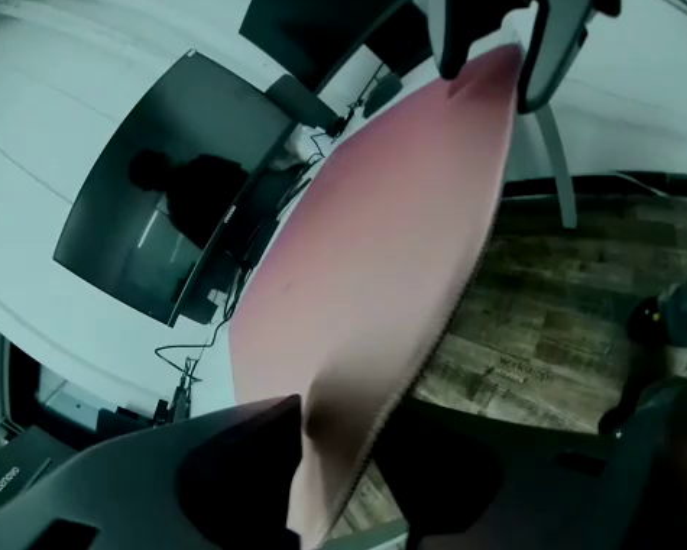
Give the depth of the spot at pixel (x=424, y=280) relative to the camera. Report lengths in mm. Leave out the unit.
102
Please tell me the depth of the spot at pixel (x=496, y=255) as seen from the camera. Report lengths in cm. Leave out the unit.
84.0
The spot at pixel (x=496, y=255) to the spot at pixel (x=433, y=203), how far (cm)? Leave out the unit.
94.1
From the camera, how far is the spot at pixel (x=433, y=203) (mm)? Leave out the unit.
120
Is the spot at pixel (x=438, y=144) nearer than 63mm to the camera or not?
No.
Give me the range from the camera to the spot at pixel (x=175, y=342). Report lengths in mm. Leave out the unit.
590
